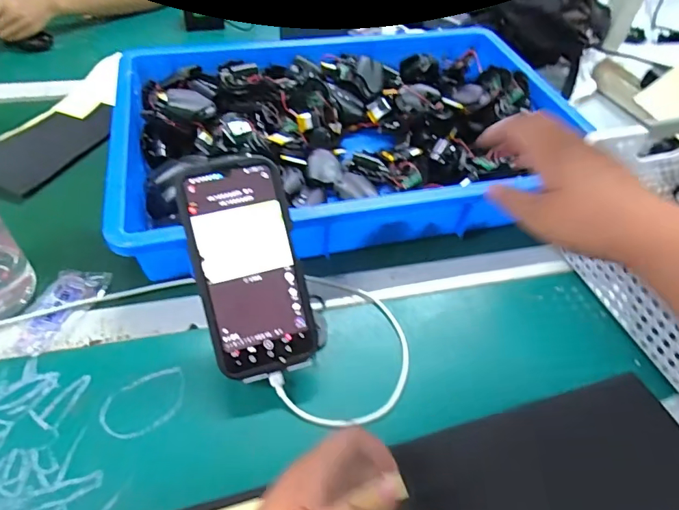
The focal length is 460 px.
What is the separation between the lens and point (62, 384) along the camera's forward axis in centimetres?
38.9

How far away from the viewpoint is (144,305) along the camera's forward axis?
0.448 meters

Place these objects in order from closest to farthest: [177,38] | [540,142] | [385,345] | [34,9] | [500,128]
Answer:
[540,142] < [500,128] < [385,345] < [34,9] < [177,38]

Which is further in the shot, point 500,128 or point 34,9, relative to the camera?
point 34,9

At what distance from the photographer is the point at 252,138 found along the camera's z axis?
548mm

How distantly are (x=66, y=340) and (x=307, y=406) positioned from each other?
22.5 centimetres

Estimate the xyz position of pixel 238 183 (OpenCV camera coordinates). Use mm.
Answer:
(-82, -58, 376)

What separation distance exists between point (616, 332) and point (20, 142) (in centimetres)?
74.0

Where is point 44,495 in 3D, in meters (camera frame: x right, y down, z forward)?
(-0.213, 0.173, 0.333)

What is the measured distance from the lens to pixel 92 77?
71.5 cm

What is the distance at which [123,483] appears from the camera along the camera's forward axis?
34.3 cm

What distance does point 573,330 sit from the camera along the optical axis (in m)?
0.437

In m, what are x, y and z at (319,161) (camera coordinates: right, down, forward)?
(-0.025, -0.117, 0.580)

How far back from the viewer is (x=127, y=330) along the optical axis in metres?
0.428

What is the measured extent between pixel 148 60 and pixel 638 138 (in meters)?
0.615

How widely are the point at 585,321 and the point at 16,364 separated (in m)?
0.514

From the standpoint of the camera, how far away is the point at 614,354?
16.95 inches

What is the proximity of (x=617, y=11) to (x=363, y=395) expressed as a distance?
0.812 m

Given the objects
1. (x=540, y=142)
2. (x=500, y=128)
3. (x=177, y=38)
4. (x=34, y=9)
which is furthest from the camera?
(x=177, y=38)

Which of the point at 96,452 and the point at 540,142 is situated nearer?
the point at 540,142

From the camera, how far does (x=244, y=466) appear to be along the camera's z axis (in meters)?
0.362

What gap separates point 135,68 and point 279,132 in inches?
8.98

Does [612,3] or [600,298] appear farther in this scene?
[612,3]
